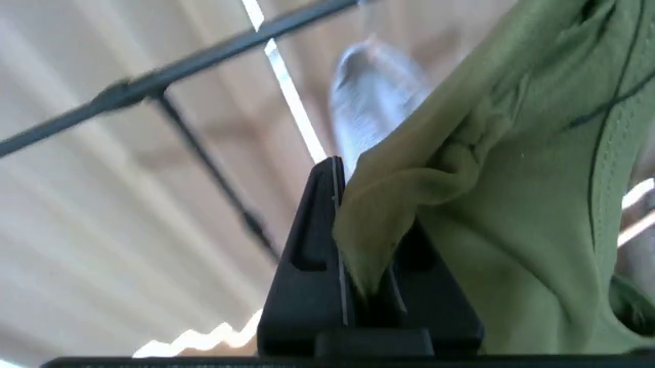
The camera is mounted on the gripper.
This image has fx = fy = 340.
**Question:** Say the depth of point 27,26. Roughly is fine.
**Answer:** 21 in

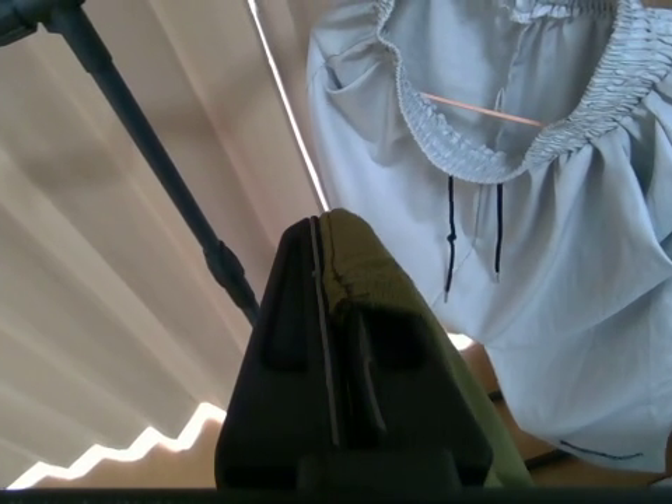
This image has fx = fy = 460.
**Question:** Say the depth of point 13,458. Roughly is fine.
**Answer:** 41 in

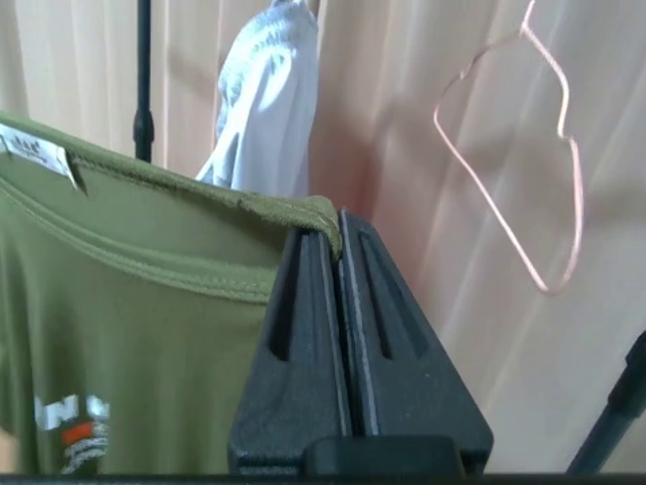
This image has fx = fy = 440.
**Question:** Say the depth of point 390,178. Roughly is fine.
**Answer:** 27 in

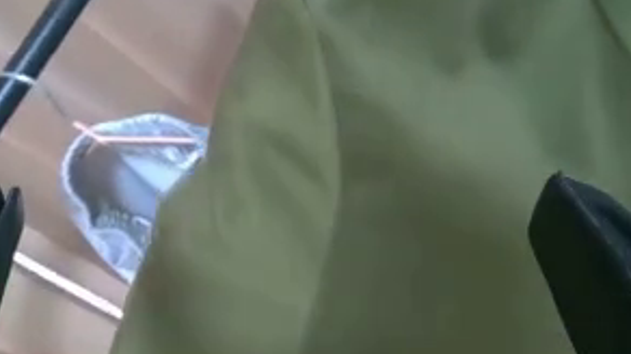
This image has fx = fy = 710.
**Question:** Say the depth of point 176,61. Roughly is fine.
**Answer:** 30 in

